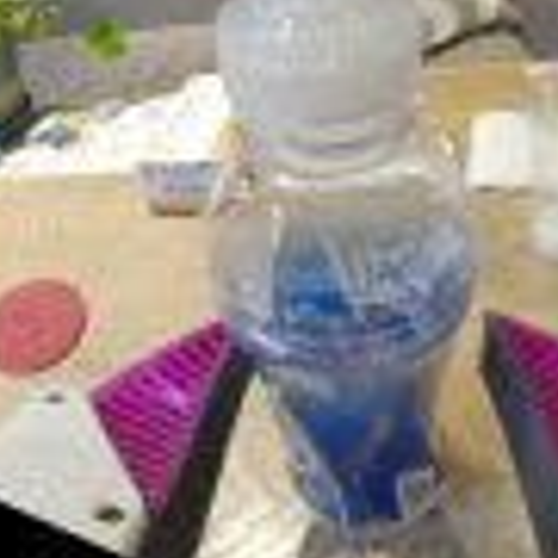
Seen from the camera, pixel (114, 344) lies at a depth of 34.5 centimeters.
The camera depth at pixel (505, 46) is 104.2 centimeters.
The distance from the camera to pixel (127, 337) is 34.9 centimeters.
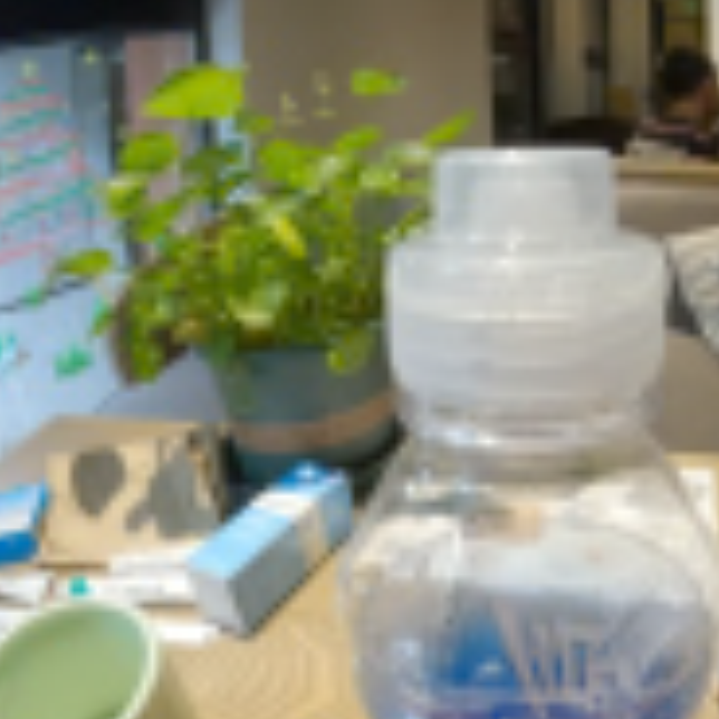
Seen from the camera, the blue-and-white packet at (277, 558) lies at a depth of 37.7 centimeters.
The camera depth at the leafy green plant at (253, 230) is 41.2 centimeters.
The distance from the camera to pixel (574, 35) is 442.9 centimeters.
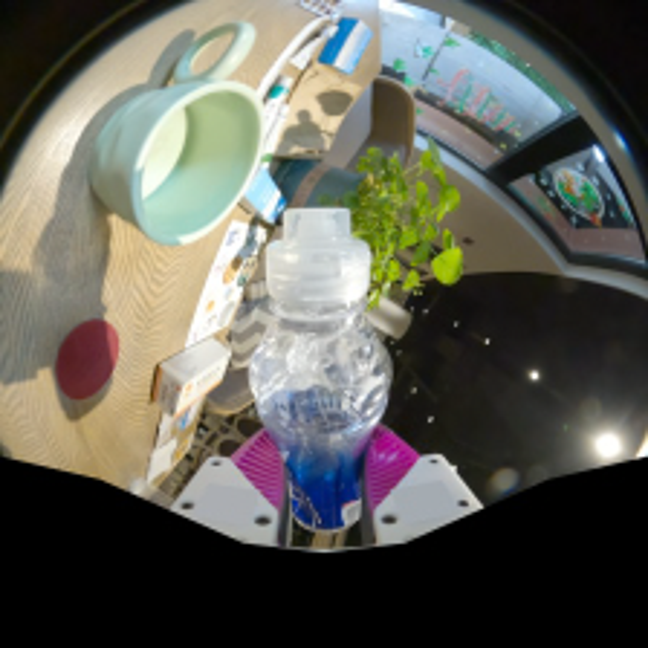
Seen from the camera, the large pale green mug at (180, 157) lies at a depth of 13.9 centimeters.
The camera depth at the dark shiny floor at (536, 363) is 199.4 centimeters.
The distance from the camera to pixel (290, 108) is 22.4 centimeters.
